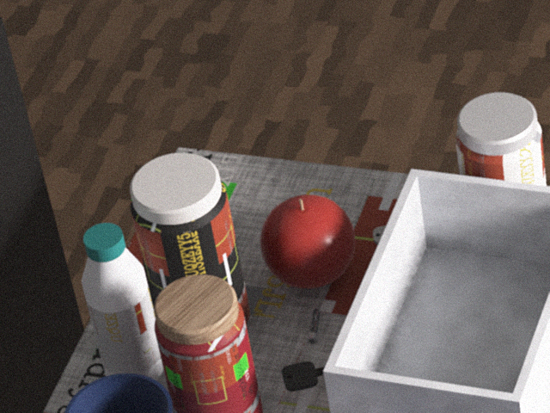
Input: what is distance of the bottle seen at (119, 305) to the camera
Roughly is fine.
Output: 1.9 m.
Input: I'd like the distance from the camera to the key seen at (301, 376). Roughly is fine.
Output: 2.0 m.
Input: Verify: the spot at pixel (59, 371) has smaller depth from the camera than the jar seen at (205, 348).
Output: Nope.
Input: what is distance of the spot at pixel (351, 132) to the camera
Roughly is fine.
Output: 3.5 m.
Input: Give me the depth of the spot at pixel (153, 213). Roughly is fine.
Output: 1.9 m.
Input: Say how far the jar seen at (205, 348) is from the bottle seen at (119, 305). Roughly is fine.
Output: 0.1 m.
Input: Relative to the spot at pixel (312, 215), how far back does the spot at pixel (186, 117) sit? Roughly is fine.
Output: 1.6 m.
